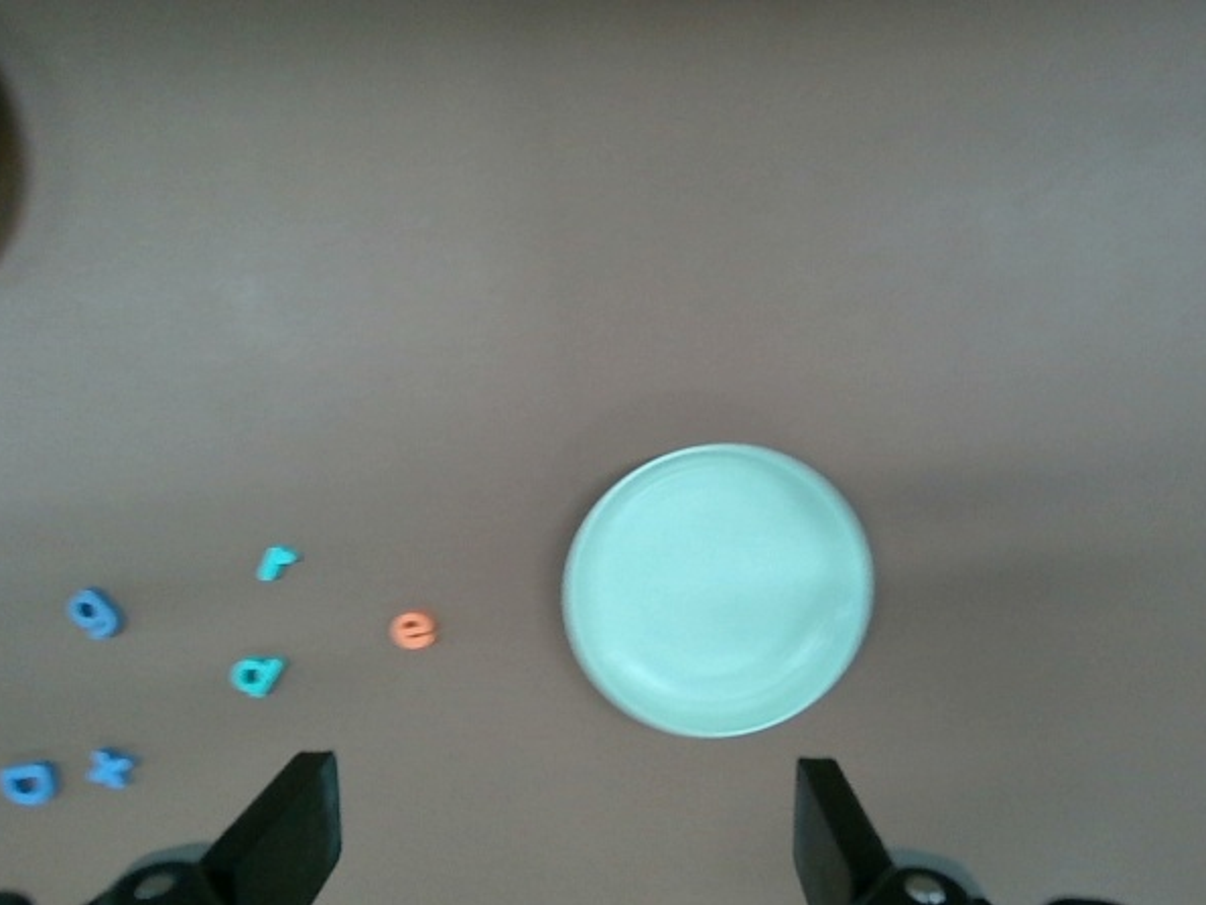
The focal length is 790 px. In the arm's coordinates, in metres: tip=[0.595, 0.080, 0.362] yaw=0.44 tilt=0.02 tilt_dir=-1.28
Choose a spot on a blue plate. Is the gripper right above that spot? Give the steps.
Blue plate: at (717, 583)
Spot straight below the gripper: (605, 511)
Offset right in the image ≈ 0.074 m
Offset up in the image ≈ -0.054 m
Image right, in the arm's axes = (cos(yaw), sin(yaw)) = (cos(0.44), sin(0.44)) = (0.905, 0.426)
Image up, in the arm's axes = (-sin(yaw), cos(yaw)) = (-0.426, 0.905)
Move = offset right × image right + offset up × image up = 0.074 × (0.905, 0.426) + (-0.054) × (-0.426, 0.905) = (0.090, -0.017) m
Target = tip + move = (0.595, 0.080) + (0.090, -0.017) = (0.685, 0.063) m
Distance to move = √(0.090² + (-0.017)²) = 0.092 m
Lined up (within 0.02 m)? 0.092 ≥ 0.02, so no
